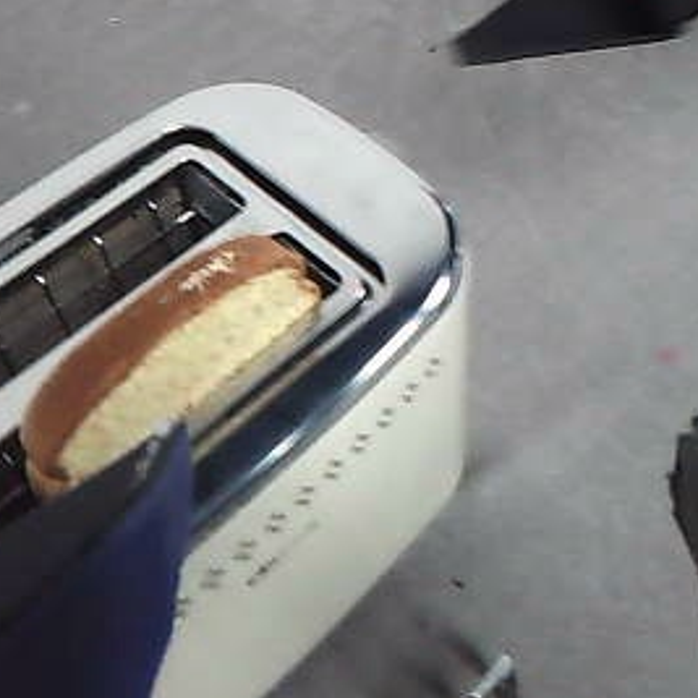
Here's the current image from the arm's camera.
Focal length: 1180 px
Q1. length the bread please
Measure in cm.
A1. 10.2 cm

Q2. Distance of the bread from the lens (cm)?
A2. 37.5 cm

